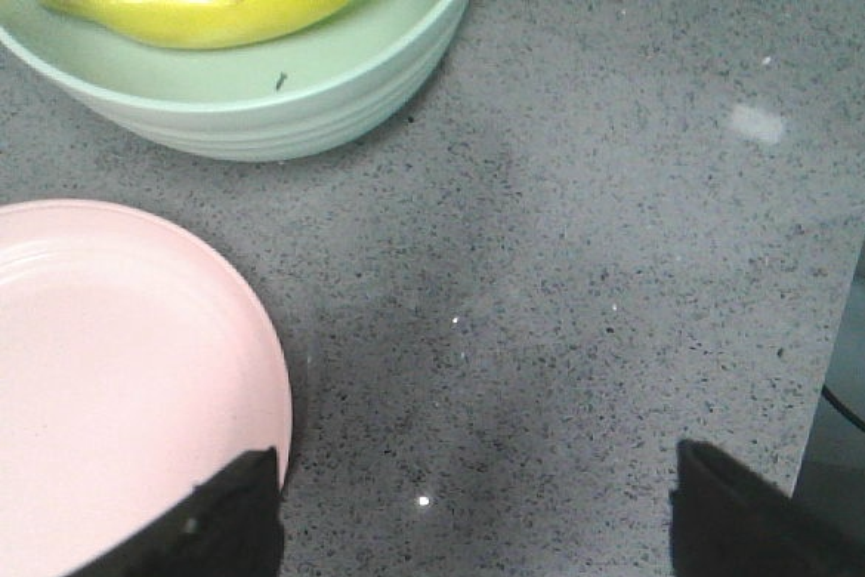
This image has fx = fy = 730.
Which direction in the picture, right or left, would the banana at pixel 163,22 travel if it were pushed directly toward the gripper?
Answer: Right
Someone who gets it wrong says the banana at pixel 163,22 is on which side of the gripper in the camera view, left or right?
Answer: Right
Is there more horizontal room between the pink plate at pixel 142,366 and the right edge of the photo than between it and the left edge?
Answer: Yes
